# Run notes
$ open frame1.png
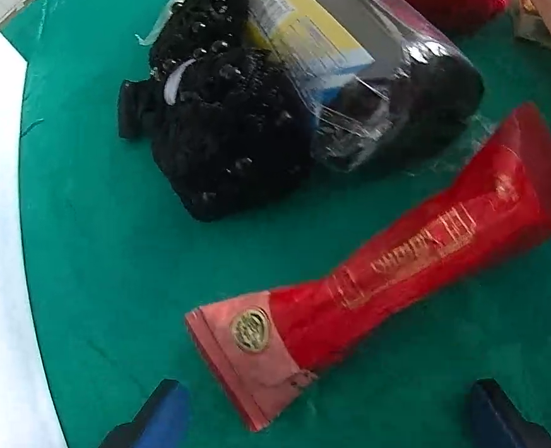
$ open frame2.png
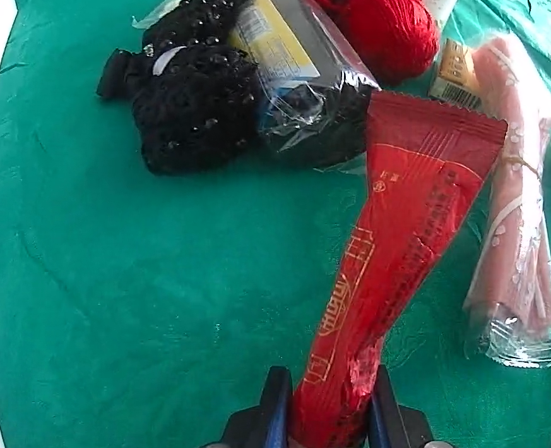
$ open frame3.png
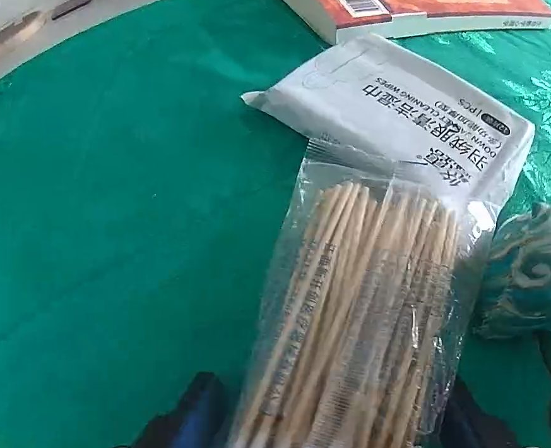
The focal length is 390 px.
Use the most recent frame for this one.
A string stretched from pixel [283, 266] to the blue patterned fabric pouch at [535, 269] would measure 75 mm.
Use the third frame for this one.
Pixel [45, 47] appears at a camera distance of 1592 mm.
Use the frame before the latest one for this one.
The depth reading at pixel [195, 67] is 198 mm.
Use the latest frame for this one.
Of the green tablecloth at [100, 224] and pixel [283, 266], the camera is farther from the green tablecloth at [100, 224].
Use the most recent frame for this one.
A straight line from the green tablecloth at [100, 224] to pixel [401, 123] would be 133 mm long.
